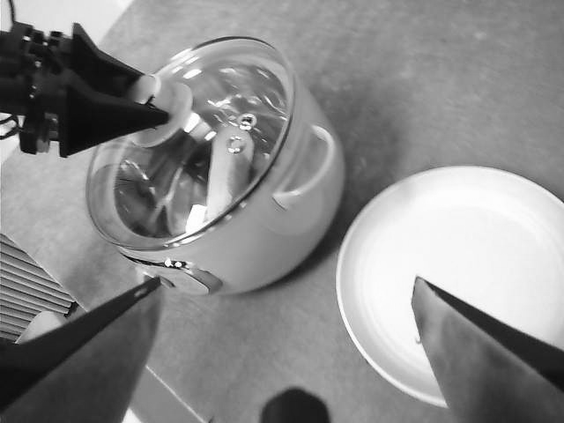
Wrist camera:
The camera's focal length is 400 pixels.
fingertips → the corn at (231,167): 292 mm.
